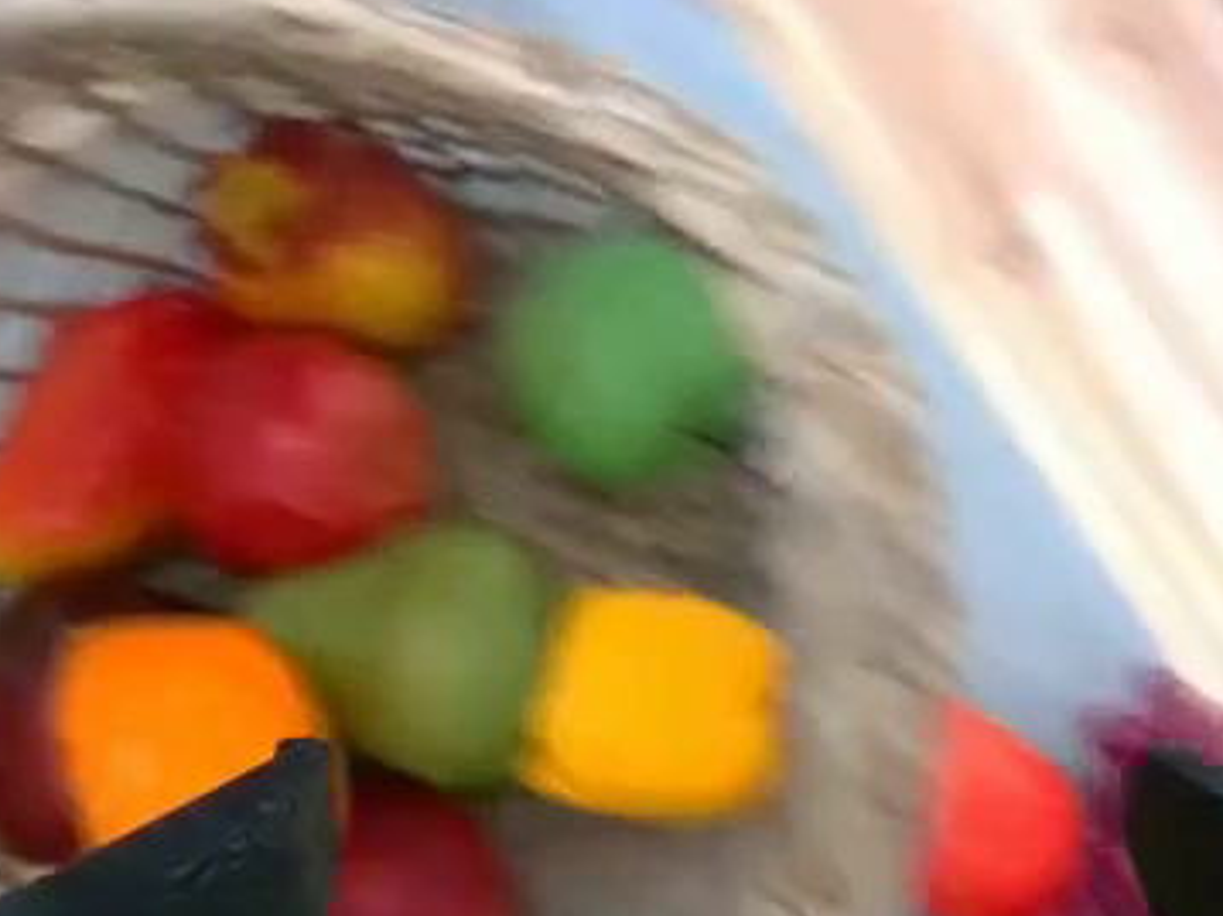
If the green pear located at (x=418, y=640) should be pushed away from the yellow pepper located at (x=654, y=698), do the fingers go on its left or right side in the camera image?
right

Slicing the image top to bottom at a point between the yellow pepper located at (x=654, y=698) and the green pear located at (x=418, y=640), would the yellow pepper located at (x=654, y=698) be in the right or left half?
right

